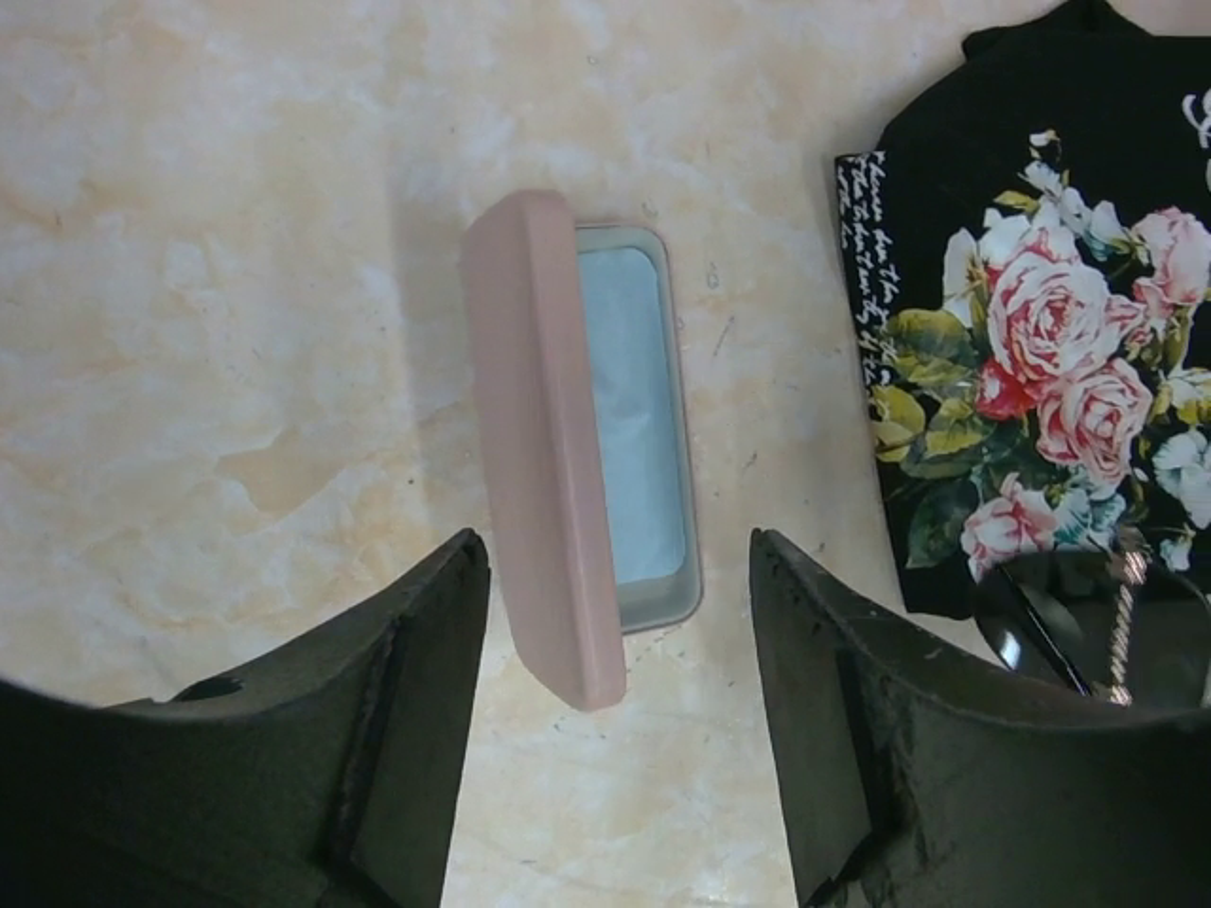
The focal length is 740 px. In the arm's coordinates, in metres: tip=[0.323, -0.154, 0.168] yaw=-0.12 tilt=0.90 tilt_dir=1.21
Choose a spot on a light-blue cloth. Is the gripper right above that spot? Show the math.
Light-blue cloth: at (619, 284)
Spot straight below the gripper: (556, 519)
Offset right in the picture ≈ 0.040 m
Offset up in the picture ≈ 0.086 m
Picture right, in the arm's axes = (cos(yaw), sin(yaw)) = (cos(-0.12), sin(-0.12)) = (0.993, -0.120)
Picture up, in the arm's axes = (-sin(yaw), cos(yaw)) = (0.120, 0.993)
Move = offset right · picture right + offset up · picture up = 0.040 · (0.993, -0.120) + 0.086 · (0.120, 0.993) = (0.050, 0.081) m
New position = tip + move = (0.323, -0.154) + (0.050, 0.081) = (0.373, -0.073) m
Length of the move = √(0.050² + 0.081²) = 0.095 m
Lined up (within 0.02 m)? 0.095 ≥ 0.02, so no
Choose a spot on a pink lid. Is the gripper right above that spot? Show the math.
Pink lid: at (519, 250)
Spot straight below the gripper: (556, 519)
Offset right in the picture ≈ -0.010 m
Offset up in the picture ≈ 0.078 m
Picture right, in the arm's axes = (cos(yaw), sin(yaw)) = (cos(-0.12), sin(-0.12)) = (0.993, -0.120)
Picture up, in the arm's axes = (-sin(yaw), cos(yaw)) = (0.120, 0.993)
Move = offset right · picture right + offset up · picture up = -0.010 · (0.993, -0.120) + 0.078 · (0.120, 0.993) = (-0.001, 0.079) m
New position = tip + move = (0.323, -0.154) + (-0.001, 0.079) = (0.322, -0.075) m
Length of the move = √((-0.001)² + 0.079²) = 0.079 m
Lined up (within 0.02 m)? 0.079 ≥ 0.02, so no
